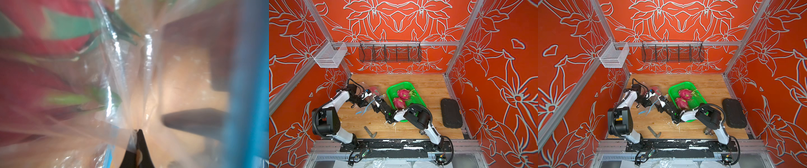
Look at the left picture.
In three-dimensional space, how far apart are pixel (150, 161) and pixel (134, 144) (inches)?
~0.7 inches

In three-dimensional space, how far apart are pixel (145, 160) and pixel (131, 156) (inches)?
~0.4 inches

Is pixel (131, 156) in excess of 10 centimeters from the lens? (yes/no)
no

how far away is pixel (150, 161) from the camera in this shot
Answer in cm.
~6.0 centimeters

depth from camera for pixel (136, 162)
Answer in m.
~0.062 meters

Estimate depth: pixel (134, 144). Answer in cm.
~7.4 centimeters

